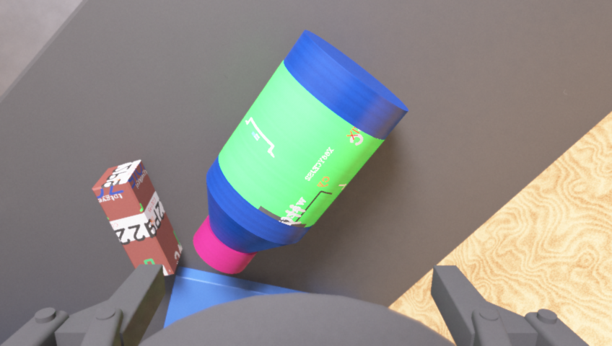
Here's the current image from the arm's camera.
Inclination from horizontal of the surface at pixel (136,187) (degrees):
90
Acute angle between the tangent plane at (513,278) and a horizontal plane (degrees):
90
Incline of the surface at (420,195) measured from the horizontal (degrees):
0
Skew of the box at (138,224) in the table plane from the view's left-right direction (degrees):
76
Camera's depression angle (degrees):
64
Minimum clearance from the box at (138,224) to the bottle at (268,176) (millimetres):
20
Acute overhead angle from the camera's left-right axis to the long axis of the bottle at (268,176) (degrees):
54
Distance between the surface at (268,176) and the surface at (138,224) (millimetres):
81
